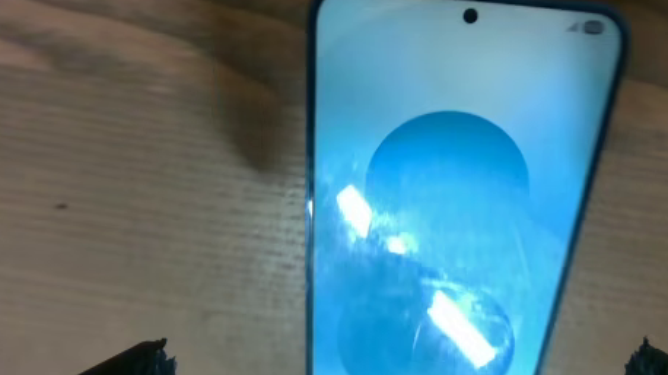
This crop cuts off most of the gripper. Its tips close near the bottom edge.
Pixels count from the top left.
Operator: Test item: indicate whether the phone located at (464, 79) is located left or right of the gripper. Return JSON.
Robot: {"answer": "right"}
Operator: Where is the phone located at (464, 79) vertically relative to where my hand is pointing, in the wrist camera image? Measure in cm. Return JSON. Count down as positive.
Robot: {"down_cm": -4.9}
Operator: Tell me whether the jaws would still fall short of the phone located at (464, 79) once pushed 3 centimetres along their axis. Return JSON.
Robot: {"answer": true}
